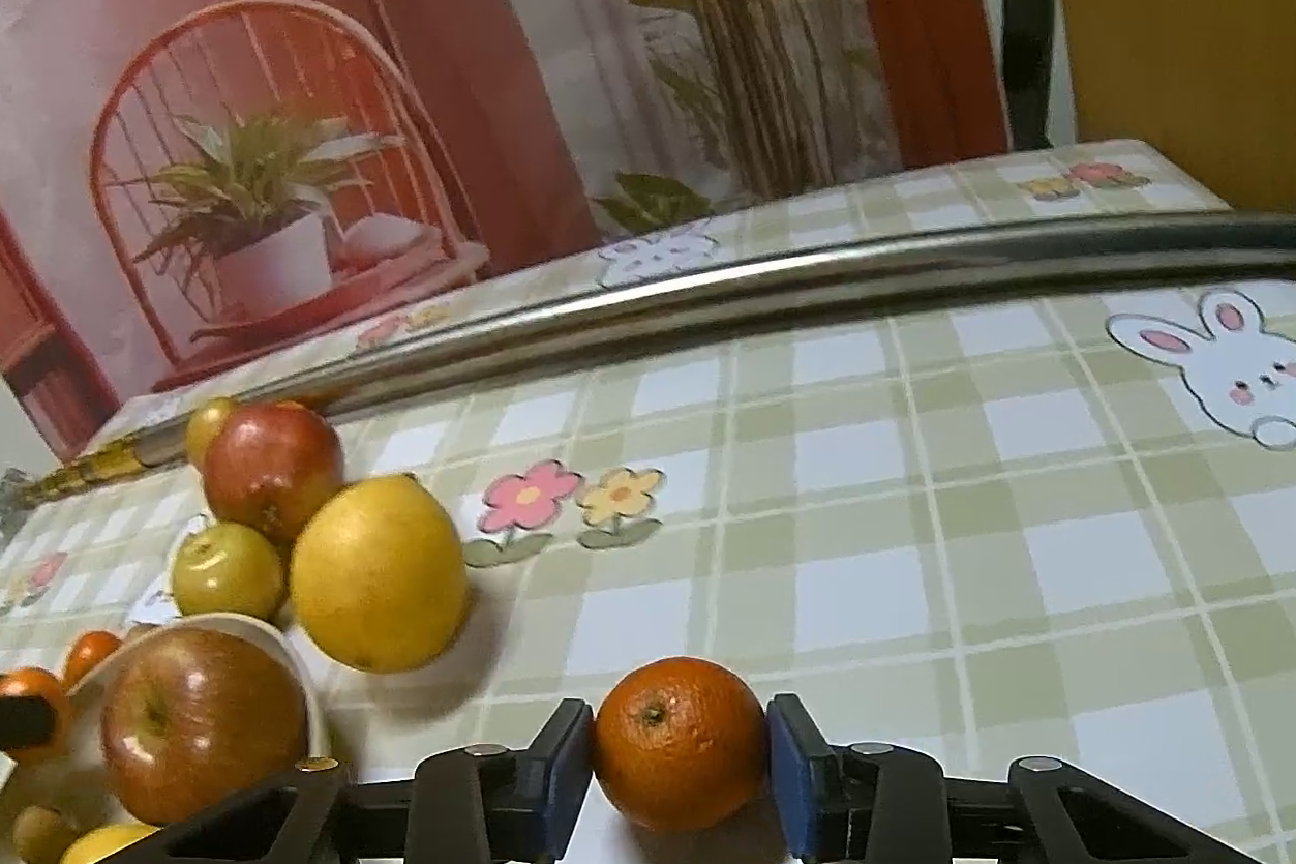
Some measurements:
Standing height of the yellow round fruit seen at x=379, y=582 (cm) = 5.2
